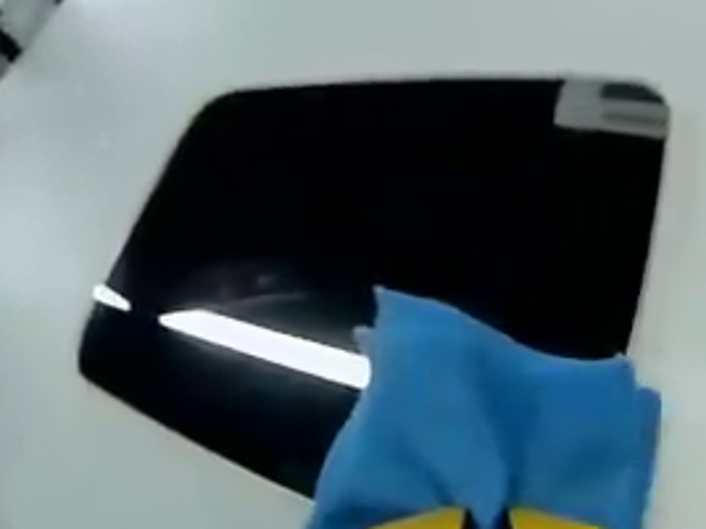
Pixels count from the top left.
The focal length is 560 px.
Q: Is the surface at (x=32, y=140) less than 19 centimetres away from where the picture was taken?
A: No.
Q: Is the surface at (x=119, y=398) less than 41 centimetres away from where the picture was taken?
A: Yes.
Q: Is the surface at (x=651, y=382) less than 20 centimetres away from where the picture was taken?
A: Yes.
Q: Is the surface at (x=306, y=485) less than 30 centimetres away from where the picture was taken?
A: Yes.
